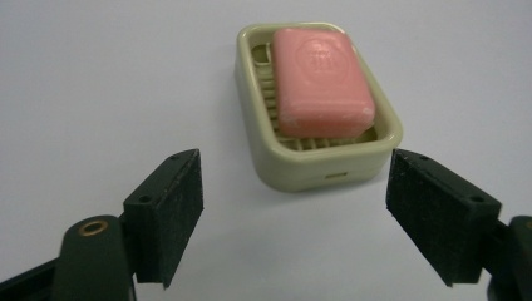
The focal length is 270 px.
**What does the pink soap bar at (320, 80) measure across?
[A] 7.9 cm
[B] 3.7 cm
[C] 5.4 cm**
[C] 5.4 cm

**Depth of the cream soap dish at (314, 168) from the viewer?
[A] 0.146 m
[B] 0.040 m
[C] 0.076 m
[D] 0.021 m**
[A] 0.146 m

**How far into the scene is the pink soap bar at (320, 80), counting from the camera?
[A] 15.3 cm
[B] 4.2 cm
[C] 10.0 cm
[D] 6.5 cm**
[A] 15.3 cm

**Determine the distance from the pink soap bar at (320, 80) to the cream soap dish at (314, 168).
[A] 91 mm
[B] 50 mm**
[B] 50 mm

